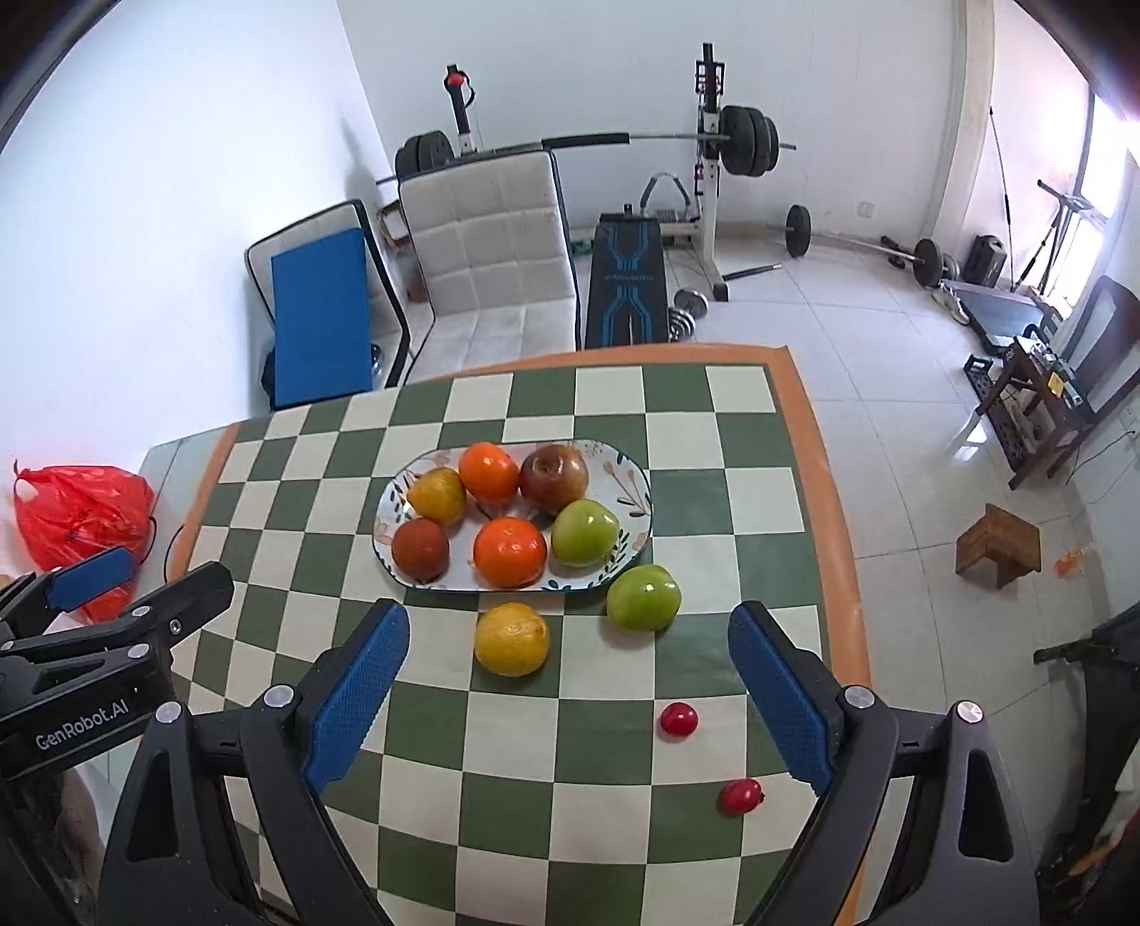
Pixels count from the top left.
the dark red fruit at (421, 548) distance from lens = 0.366 metres.
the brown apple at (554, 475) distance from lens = 0.382 metres.
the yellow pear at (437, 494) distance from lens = 0.391 metres.
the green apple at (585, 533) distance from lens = 0.357 metres.
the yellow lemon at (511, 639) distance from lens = 0.322 metres.
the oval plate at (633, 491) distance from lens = 0.410 metres.
